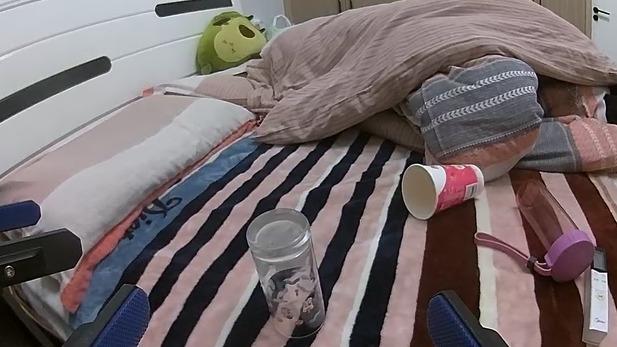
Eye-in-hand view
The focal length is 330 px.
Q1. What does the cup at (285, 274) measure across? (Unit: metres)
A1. The real width of the cup at (285, 274) is roughly 0.055 metres.

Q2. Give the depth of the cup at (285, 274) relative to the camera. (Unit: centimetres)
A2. In camera coordinates, the cup at (285, 274) has a depth of 29.1 centimetres.

